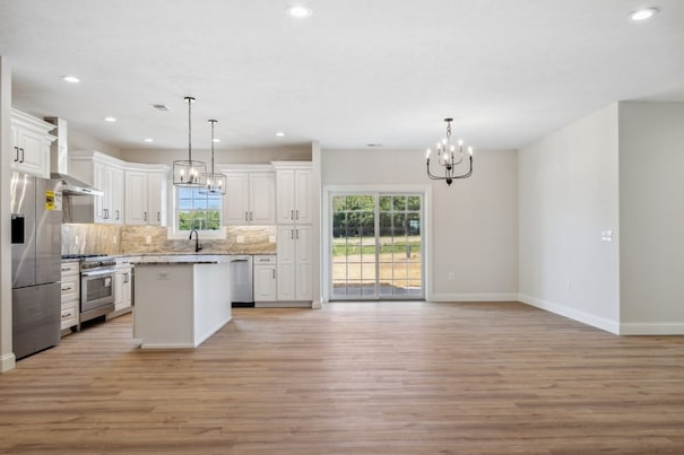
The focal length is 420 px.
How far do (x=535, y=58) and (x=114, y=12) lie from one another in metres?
3.46

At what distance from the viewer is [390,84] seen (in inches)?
176

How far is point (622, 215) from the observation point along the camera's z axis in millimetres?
5009

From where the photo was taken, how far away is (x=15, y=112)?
4.42 metres

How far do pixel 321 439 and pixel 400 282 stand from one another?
5.69 m

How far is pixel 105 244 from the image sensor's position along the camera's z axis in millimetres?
7222

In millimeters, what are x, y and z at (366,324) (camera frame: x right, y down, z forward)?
(339, 1327, 5719)

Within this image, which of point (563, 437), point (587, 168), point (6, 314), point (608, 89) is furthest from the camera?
point (587, 168)

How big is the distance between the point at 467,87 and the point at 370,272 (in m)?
4.19

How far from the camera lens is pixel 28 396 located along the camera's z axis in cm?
316

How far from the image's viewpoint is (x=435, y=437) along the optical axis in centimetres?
244

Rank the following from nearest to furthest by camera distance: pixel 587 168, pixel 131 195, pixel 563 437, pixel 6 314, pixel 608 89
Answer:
pixel 563 437 < pixel 6 314 < pixel 608 89 < pixel 587 168 < pixel 131 195

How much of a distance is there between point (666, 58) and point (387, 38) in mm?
2619

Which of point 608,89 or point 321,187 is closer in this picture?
point 608,89

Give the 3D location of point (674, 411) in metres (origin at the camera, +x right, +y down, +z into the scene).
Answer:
(2.23, 1.23, 2.78)

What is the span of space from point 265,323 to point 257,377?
2.38 meters

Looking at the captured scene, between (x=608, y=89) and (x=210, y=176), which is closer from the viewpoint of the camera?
(x=608, y=89)

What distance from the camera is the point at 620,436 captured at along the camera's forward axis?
2438 mm

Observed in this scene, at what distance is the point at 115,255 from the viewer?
6.55 m

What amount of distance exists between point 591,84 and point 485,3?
2271mm

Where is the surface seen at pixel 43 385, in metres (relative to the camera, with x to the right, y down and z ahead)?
(-2.40, 1.27, 3.40)

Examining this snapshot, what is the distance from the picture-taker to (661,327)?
16.4ft
